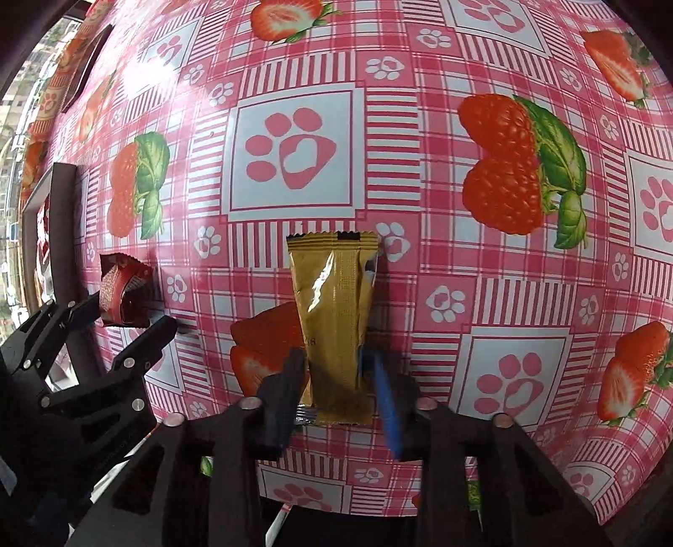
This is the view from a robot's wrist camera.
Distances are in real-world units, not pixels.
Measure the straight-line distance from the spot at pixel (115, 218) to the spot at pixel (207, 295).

132 mm

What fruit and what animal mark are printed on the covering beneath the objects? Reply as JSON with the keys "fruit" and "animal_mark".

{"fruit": "strawberry", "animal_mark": "paw print"}

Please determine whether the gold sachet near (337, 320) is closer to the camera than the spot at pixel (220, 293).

yes

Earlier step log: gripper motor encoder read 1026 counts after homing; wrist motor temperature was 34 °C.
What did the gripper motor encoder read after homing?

The gripper motor encoder read 1026 counts after homing.

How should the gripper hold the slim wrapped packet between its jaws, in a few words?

Gently, without crushing or tearing it

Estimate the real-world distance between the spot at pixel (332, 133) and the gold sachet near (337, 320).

99 mm

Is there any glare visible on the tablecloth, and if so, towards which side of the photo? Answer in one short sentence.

Yes, there is a bright patch of glare towards the upper left.

